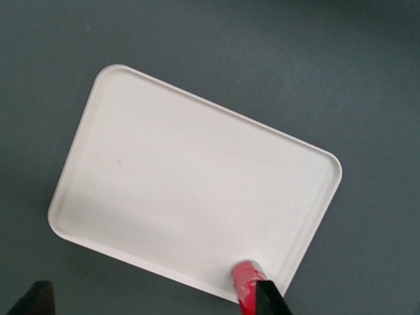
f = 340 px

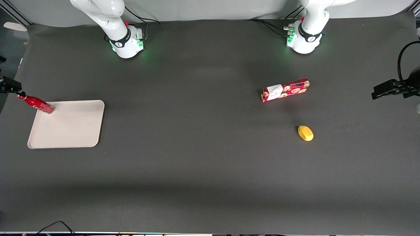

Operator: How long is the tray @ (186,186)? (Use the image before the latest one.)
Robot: It measures roughly 38.0 cm.
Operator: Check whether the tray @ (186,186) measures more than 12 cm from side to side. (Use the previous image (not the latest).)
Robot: yes
